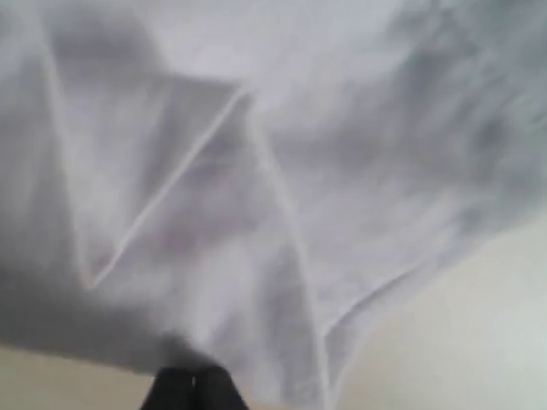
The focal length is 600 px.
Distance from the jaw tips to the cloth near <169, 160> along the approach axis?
0.7 inches
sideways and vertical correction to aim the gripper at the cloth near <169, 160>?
Left by 0.1 inches / up by 1.8 inches
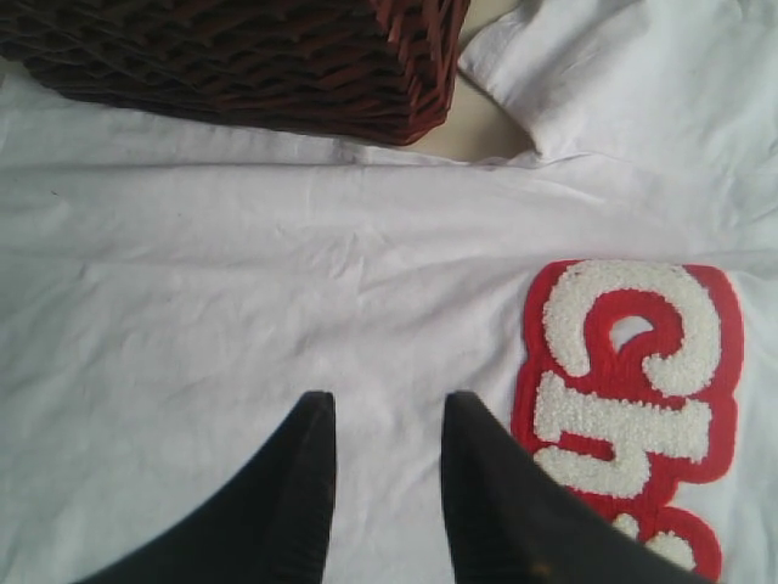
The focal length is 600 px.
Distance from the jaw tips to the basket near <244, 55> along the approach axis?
6.7 inches
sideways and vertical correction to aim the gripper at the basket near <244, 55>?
Left by 2.3 inches / up by 2.6 inches
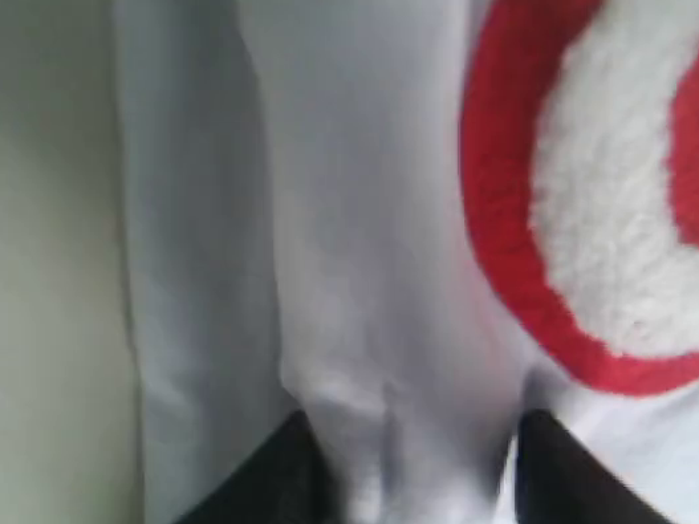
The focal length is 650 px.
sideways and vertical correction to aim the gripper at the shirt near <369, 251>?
Left by 0.3 inches / up by 1.5 inches
